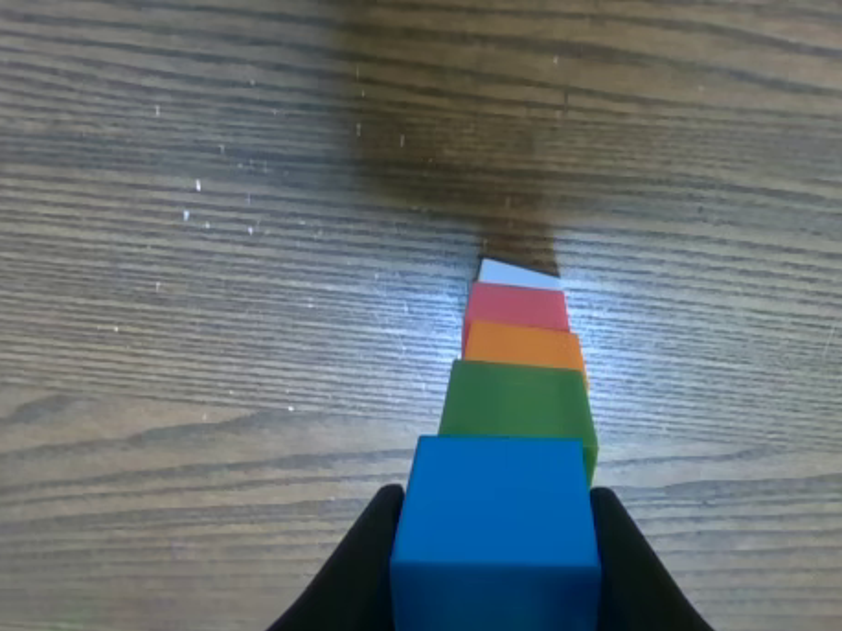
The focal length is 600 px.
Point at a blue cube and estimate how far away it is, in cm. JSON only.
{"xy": [497, 560], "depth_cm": 7.6}
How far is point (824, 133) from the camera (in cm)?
17.1
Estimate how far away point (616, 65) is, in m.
0.166
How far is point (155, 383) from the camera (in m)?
0.212
